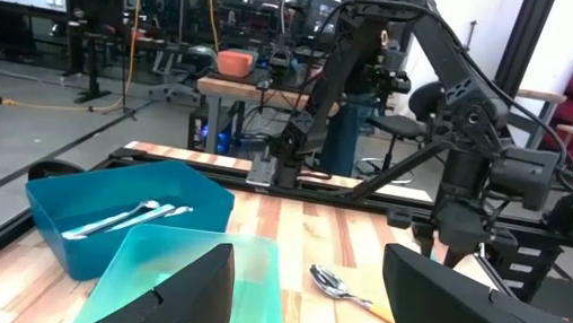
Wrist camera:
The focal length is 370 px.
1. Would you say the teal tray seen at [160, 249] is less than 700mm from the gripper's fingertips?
Yes
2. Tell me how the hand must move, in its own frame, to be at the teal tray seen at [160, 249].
Left by 159mm, down by 168mm, forward by 321mm
